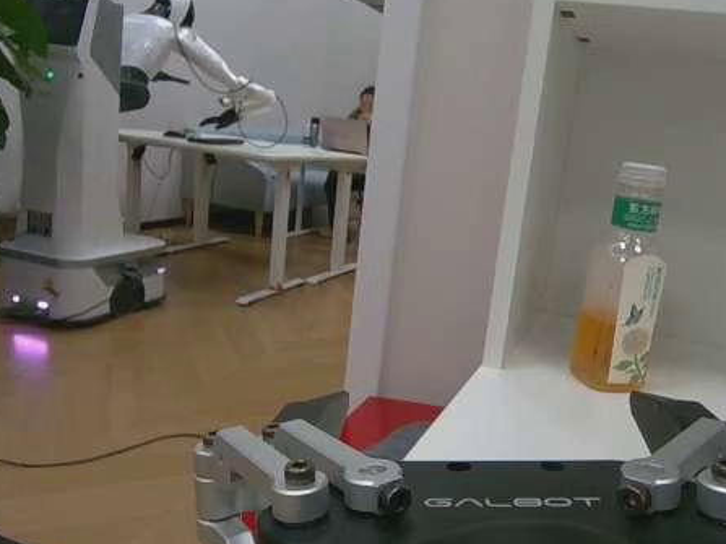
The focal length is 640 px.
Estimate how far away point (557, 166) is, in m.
0.71
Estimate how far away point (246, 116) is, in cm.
303.1
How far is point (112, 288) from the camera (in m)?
2.62
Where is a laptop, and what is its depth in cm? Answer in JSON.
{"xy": [343, 135], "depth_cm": 441.1}
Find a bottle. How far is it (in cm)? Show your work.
Pixel: (627, 273)
Endpoints: (603, 390), (646, 164)
Apparent size = √((646 - 603)² + (390 - 164)²) = 230 px
Real size ≈ 20.2 cm
Depth = focal length × real size / apparent size = 640 × 20.2 / 230 = 56.2 cm
